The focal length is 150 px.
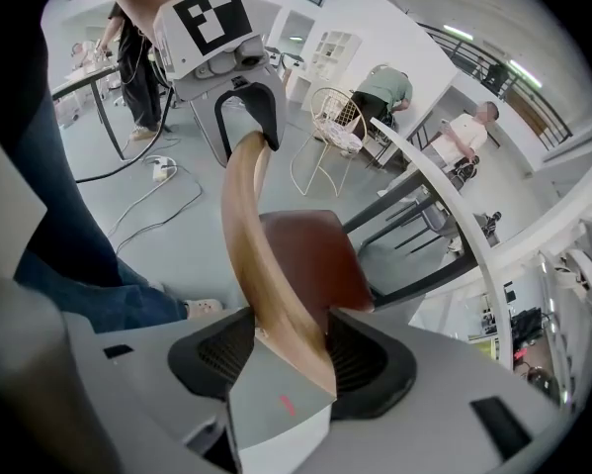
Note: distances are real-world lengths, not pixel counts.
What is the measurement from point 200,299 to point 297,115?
9.654 feet

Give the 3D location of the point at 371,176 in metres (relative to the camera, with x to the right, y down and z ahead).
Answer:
(1.061, -0.843, 1.897)

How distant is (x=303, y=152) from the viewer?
153.1 cm

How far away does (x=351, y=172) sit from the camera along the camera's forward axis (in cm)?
170.5

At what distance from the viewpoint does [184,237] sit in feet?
2.231

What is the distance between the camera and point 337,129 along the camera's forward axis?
3.381 feet

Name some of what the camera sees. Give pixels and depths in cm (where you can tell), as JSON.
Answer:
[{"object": "seat", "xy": [314, 257]}, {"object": "backrest", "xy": [259, 246], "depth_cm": 9.3}]

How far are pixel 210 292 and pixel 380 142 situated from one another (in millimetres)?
2514

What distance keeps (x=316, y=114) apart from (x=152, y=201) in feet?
10.881

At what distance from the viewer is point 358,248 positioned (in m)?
1.119

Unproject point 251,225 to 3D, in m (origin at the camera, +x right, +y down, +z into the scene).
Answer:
(-0.029, -0.008, 0.096)

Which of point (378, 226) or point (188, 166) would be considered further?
point (378, 226)

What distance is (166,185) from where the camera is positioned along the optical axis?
2.468 feet

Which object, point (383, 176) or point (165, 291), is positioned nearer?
point (165, 291)

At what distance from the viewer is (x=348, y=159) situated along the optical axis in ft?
6.190

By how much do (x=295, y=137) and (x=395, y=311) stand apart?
2.123 meters

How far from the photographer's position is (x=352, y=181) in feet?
5.250

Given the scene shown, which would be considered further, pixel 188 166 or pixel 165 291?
pixel 188 166
